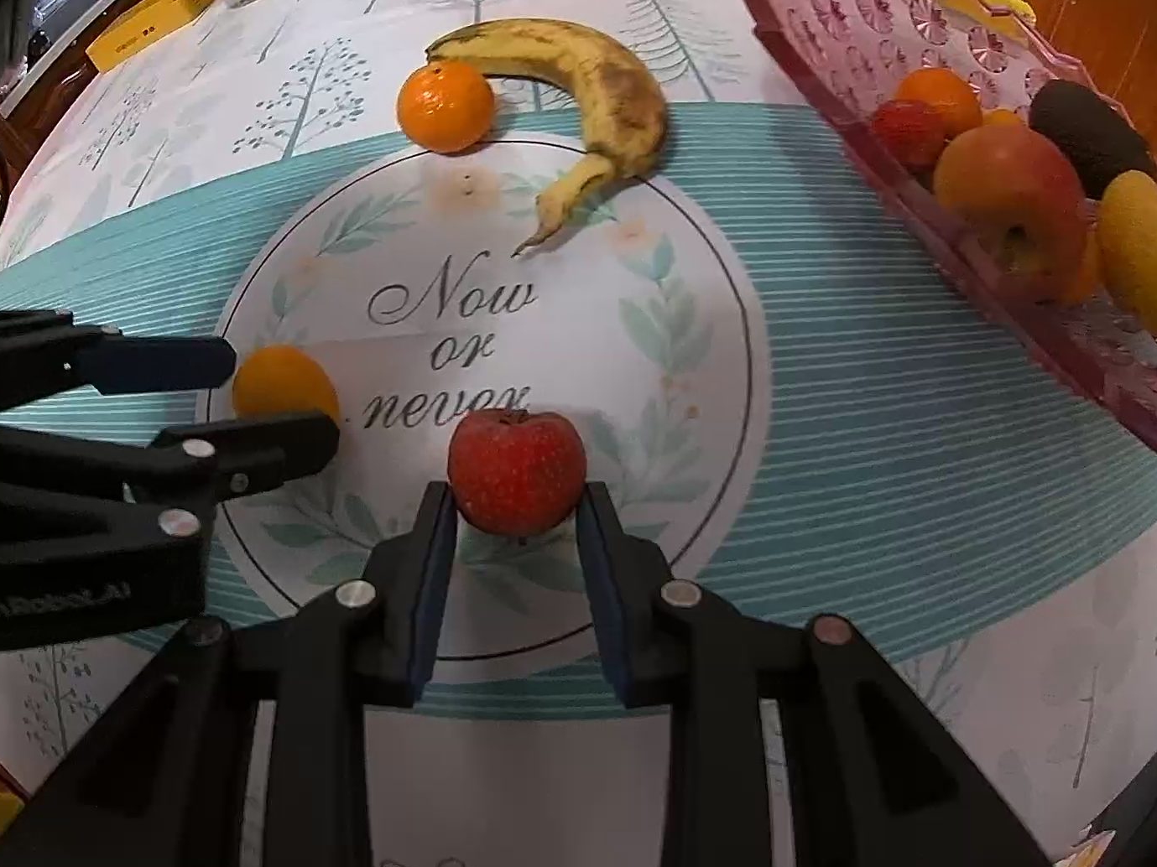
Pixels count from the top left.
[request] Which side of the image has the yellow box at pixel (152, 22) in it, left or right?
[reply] left
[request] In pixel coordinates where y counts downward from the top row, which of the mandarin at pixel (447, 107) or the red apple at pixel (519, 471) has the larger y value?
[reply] the red apple
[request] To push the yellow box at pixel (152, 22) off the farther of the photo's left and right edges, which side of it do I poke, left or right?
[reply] left
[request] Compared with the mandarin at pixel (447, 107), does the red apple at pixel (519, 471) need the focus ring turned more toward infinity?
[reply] no
